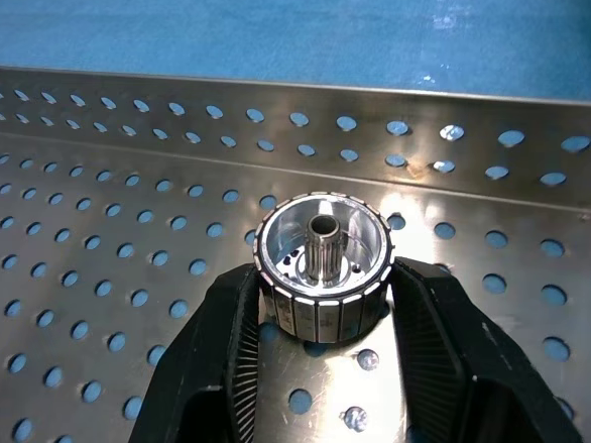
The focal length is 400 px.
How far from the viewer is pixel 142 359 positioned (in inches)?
4.54

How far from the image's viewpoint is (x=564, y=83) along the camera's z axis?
157mm

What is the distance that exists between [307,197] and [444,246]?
45mm

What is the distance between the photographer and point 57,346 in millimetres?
122

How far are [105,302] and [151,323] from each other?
19mm

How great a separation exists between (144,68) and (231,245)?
4.79 inches

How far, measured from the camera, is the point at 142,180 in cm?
15.6

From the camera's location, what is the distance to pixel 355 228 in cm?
11.2

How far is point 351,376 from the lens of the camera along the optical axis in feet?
0.340

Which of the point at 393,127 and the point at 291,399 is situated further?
the point at 393,127

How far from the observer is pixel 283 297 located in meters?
0.097

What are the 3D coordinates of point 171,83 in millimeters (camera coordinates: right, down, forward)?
(-43, -48, 135)

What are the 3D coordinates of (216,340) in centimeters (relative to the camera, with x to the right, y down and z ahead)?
(-1.4, 2.1, 7.1)

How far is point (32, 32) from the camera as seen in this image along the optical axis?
0.780 feet

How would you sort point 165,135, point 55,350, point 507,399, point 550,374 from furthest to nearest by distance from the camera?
point 165,135
point 55,350
point 550,374
point 507,399

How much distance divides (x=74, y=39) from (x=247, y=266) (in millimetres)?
206

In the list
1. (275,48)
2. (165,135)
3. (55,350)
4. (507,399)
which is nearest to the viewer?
(507,399)

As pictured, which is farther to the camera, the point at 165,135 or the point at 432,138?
the point at 165,135

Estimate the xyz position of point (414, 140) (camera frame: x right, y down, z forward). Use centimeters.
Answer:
(3.7, -2.5, 12.5)

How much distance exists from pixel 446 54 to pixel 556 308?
11.7 cm

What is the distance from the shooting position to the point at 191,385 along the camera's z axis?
0.205ft

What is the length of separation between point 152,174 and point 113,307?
0.056 metres

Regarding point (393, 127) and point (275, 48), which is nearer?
point (393, 127)
